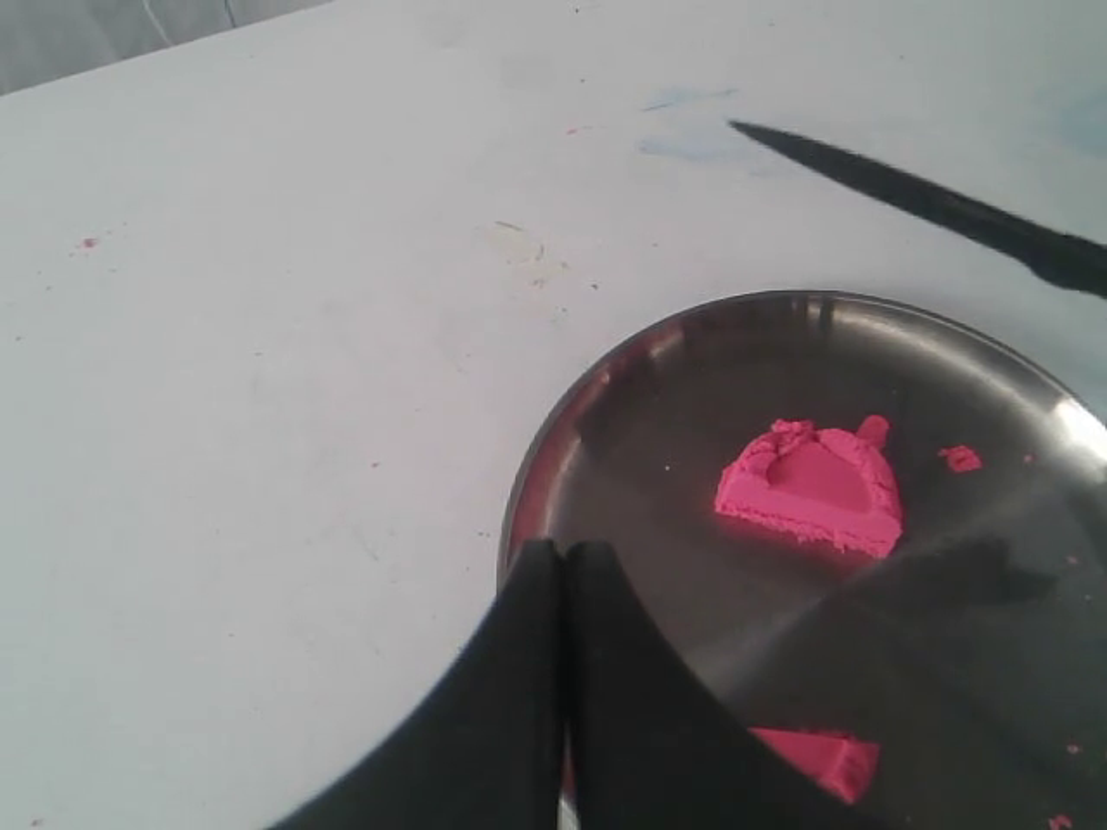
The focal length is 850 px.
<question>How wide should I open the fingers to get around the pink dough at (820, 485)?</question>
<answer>6.0 cm</answer>
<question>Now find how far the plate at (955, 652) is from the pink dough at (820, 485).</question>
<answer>7.5 cm</answer>
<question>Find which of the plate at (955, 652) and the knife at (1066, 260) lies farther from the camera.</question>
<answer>The knife</answer>
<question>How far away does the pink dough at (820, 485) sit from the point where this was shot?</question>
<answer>33.7 cm</answer>
